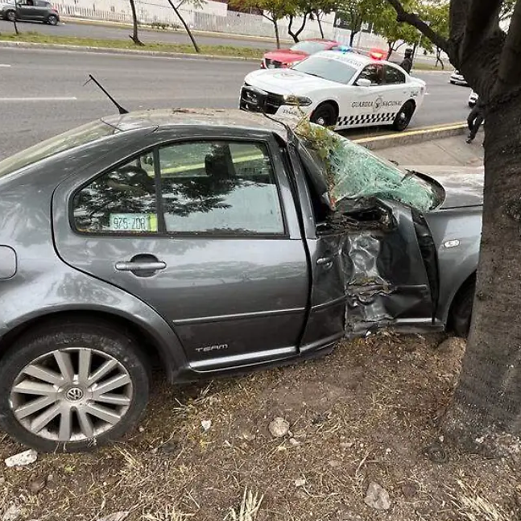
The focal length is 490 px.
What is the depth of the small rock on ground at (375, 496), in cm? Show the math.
Endpoints: (377, 483), (377, 510)
Actual size ≈ 11.5 cm
Size in the image = 510 - 483 = 27 px
Depth = focal length × actual size / size in the image = 490 × 11.5 / 27 = 208.7 cm
